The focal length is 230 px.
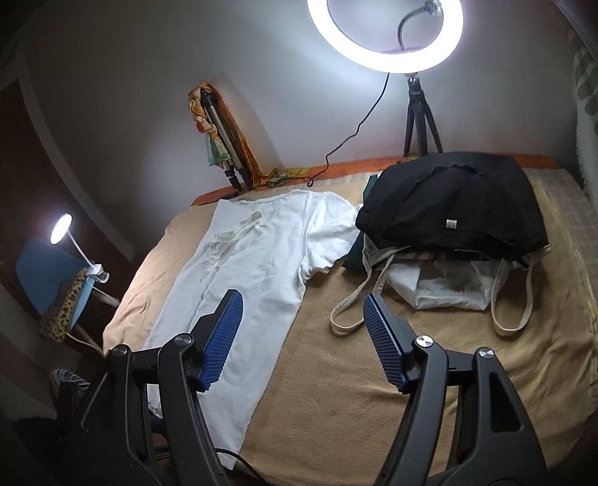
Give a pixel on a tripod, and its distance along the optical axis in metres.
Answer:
(419, 117), 0.359 metres

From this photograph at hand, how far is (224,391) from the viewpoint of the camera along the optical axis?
24.0 cm

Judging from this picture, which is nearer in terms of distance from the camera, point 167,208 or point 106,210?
point 167,208

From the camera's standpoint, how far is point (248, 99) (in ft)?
1.65

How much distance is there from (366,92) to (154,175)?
84.7cm

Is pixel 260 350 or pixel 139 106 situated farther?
pixel 139 106

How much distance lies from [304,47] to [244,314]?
528 mm

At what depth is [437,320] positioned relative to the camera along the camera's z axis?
21.3 centimetres

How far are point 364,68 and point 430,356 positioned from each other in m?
0.50

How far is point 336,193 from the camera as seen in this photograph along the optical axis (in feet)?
1.51

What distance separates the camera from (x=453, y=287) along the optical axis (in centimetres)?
21.8

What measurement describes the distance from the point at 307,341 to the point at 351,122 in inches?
17.96

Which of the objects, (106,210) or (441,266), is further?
(106,210)

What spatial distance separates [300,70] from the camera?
0.41 m

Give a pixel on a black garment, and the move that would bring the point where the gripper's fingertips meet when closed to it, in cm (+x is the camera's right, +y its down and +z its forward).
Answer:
(455, 202), offset (18.6, -7.9, 10.1)

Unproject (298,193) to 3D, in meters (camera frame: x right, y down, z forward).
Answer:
(-0.003, -0.098, 0.514)

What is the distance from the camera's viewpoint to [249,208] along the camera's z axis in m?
0.55

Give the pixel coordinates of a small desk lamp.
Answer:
[62, 228]

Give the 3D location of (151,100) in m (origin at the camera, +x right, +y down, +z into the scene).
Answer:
(-0.486, -0.449, 0.546)

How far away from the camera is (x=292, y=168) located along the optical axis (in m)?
0.62
